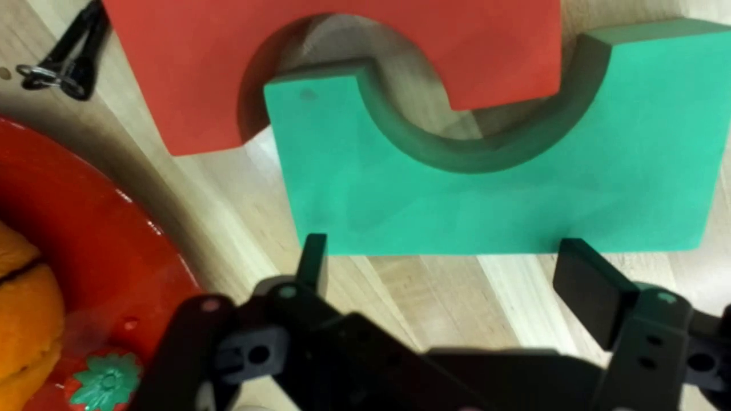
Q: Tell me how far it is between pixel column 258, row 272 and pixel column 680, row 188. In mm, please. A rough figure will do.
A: 204mm.
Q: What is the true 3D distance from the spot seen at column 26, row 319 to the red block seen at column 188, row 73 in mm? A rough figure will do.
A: 172mm.
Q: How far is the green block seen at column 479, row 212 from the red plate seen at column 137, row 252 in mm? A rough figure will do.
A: 201mm.
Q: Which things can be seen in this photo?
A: A red block and a green block with curved cutouts, a black clip, a shiny red plate with an orange object on it, and black gripper fingers over a wooden surface.
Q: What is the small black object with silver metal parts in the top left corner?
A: A black binder clip
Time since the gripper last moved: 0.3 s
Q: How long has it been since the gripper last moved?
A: 0.3 s
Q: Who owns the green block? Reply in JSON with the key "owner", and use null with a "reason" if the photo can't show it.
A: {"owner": null, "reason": "The photo does not show who owns the green block."}
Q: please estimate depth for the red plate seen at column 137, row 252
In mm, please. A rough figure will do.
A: 248mm.
